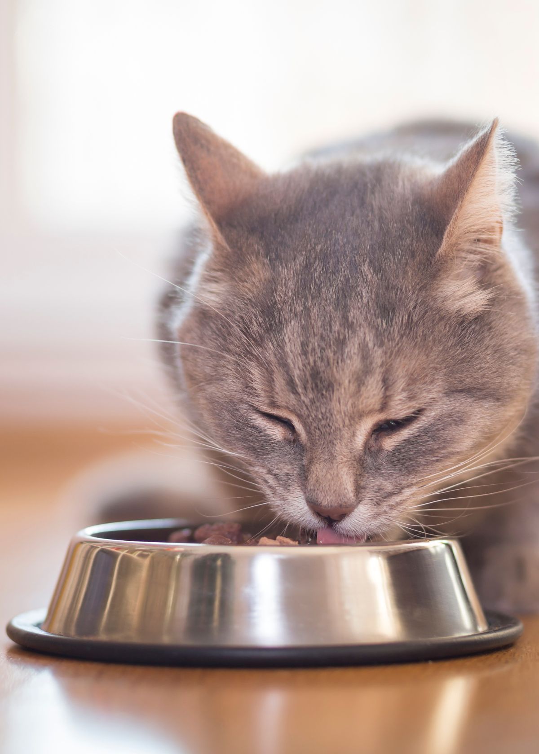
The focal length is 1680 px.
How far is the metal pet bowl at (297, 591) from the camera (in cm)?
47.6
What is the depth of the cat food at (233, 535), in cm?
54.8
